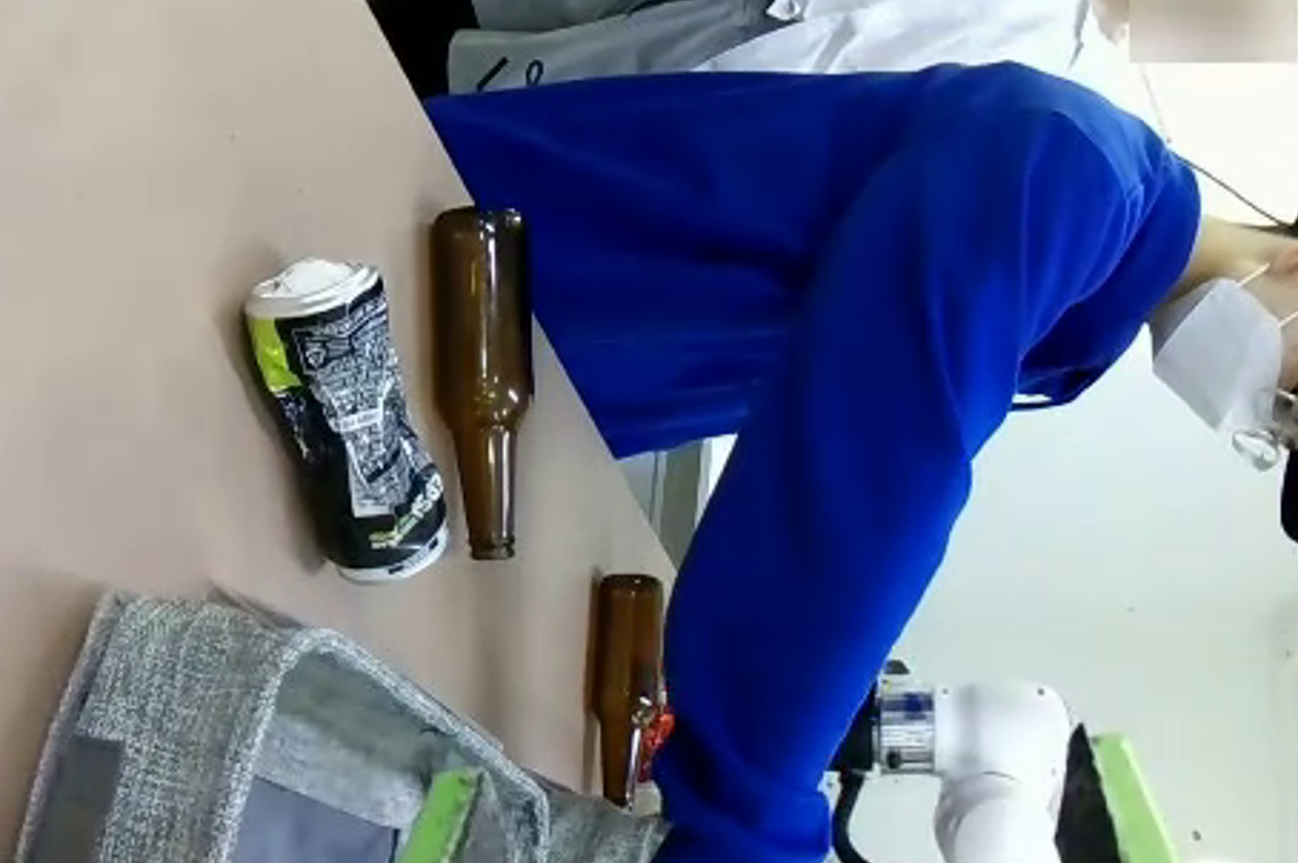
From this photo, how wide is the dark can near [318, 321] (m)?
About 0.054m
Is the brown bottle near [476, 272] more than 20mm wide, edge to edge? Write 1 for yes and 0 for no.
1
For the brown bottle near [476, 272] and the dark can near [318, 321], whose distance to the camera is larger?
The brown bottle
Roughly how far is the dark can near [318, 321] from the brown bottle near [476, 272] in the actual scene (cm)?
About 17.4cm
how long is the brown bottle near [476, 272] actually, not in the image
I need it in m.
About 0.190m
